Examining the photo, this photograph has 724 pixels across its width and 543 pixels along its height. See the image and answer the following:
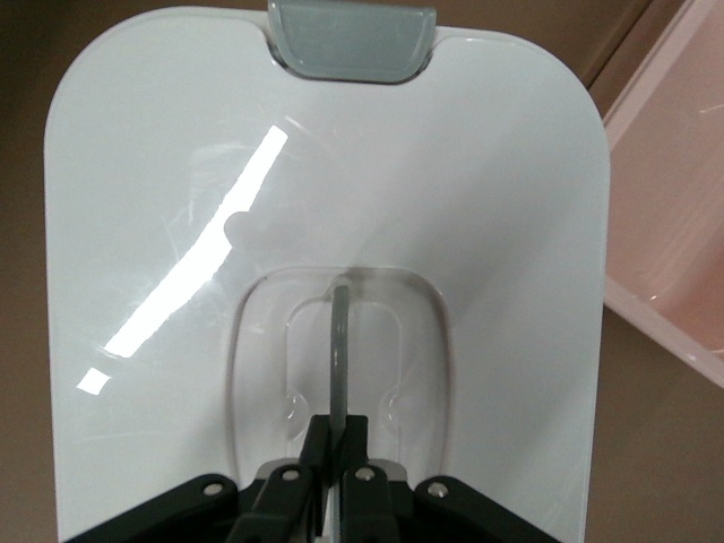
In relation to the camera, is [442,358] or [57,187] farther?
[442,358]

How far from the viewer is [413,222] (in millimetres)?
182

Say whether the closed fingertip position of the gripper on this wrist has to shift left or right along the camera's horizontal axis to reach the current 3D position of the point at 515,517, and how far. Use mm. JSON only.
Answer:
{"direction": "right", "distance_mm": 45}

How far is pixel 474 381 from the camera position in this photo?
19.2 cm

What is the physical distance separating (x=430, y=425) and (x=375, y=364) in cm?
3.8

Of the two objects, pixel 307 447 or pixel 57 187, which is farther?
pixel 57 187

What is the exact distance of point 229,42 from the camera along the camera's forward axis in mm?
163

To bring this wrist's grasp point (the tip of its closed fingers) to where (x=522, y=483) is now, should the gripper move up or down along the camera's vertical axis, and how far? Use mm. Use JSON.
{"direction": "down", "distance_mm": 30}

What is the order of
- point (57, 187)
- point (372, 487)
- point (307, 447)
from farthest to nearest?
point (57, 187) > point (307, 447) > point (372, 487)

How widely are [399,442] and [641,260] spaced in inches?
13.03

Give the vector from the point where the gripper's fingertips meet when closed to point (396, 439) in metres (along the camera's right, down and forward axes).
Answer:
(0.024, 0.012, 0.036)

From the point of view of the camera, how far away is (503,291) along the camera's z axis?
0.614ft

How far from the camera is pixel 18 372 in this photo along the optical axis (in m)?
0.39

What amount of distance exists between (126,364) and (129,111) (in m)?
0.10

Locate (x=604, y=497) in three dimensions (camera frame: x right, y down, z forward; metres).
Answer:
(0.249, 0.230, 0.453)

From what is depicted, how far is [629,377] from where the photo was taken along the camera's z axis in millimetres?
431

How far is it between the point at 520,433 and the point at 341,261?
0.360ft

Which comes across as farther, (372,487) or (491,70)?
(491,70)

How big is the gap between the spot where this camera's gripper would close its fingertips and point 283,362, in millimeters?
45

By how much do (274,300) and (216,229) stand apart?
38mm

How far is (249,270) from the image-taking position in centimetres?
18.0

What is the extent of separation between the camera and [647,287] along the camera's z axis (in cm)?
41.0

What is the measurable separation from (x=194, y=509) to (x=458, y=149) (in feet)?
0.49

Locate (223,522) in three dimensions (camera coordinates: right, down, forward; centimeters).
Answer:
(-3.5, 6.0, 10.6)

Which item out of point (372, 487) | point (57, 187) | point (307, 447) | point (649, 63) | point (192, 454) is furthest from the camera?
point (649, 63)

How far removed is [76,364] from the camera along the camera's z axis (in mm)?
169

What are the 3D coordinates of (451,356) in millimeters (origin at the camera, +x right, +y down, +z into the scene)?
(38, 35, 193)
